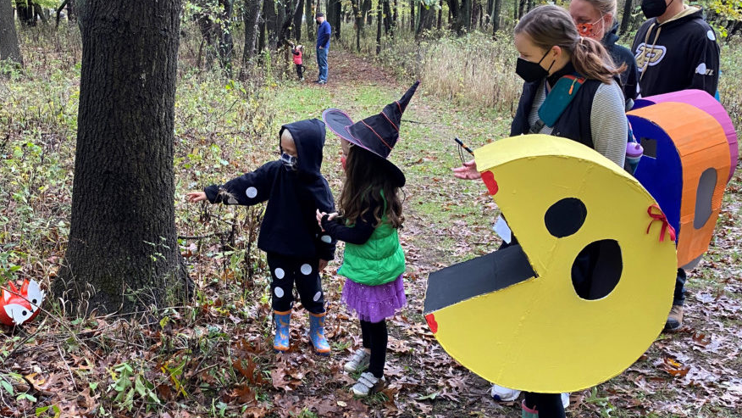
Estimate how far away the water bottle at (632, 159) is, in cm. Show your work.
Opposite edges: (635, 141), (631, 174)
Physical size ≈ 17.5 cm
Size in the image = sqrt((635 - 631)^2 + (174 - 141)^2) = 33 px
Focal length ≈ 530 px
Depth = focal length * physical size / size in the image = 530 * 17.5 / 33 = 281.1 cm
